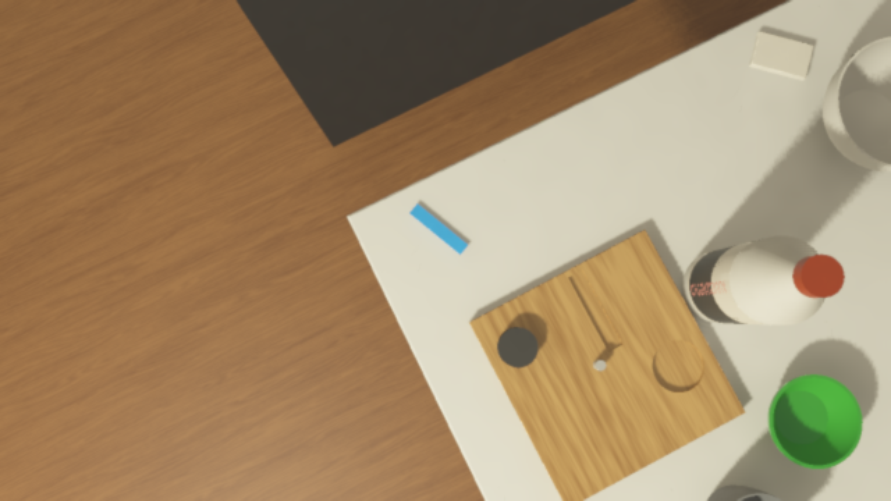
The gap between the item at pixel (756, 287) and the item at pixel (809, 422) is 6 cm.
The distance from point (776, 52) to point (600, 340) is 33 cm.
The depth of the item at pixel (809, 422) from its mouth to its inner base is 3 cm.
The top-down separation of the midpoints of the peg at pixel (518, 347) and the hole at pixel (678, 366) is 15 cm.
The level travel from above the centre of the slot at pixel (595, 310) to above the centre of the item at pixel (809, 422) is 21 cm.
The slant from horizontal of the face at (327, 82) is 90 degrees.
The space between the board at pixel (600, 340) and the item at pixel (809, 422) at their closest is 2 cm.
